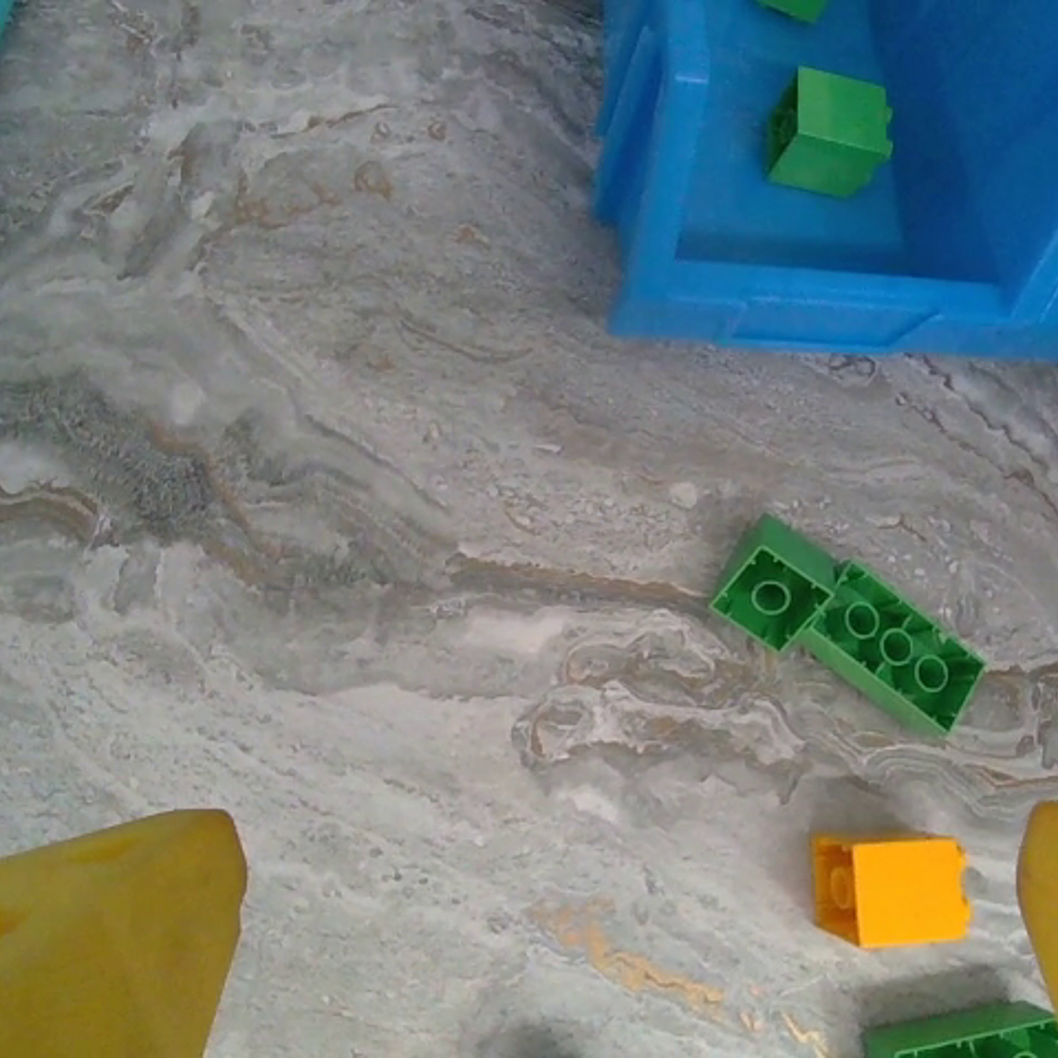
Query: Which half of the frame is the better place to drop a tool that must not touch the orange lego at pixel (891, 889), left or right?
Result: Left.
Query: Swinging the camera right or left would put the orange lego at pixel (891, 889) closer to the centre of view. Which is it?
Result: Right.
